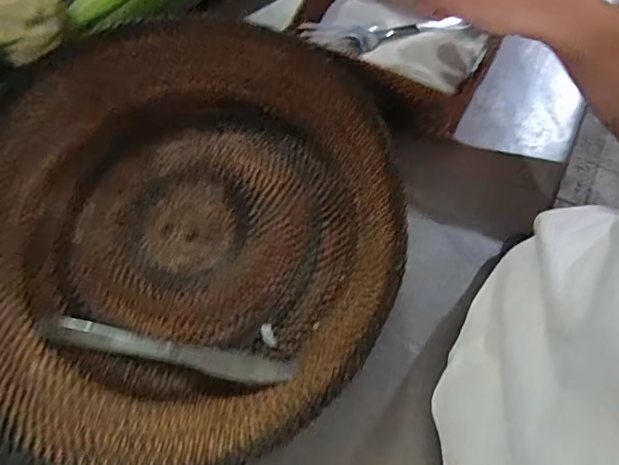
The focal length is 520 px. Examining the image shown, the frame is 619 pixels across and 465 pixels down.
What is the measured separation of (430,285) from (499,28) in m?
0.19

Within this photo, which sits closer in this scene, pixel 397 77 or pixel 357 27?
pixel 397 77

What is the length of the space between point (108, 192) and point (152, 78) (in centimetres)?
10.2

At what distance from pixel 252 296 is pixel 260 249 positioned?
35mm

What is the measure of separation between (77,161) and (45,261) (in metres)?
0.08

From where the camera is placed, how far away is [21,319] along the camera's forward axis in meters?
0.41

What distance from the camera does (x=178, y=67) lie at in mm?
441

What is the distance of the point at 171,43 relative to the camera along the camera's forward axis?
0.43m

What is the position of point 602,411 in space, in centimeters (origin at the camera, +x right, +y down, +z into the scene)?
(10.5, 6.4, 17.6)

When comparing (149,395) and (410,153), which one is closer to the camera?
(149,395)

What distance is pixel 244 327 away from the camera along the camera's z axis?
15.09 inches

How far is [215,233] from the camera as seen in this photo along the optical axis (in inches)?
16.04

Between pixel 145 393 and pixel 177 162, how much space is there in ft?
0.57

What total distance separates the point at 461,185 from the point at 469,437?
22.3cm

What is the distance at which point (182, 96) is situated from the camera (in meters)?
0.46

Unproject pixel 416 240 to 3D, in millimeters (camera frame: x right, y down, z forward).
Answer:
(86, 6, 404)

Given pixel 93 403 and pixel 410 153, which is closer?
pixel 93 403

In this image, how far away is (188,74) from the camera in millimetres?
444

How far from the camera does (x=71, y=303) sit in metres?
0.41

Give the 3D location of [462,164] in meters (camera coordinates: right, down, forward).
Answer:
(0.131, -0.059, 0.424)

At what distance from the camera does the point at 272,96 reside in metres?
0.43
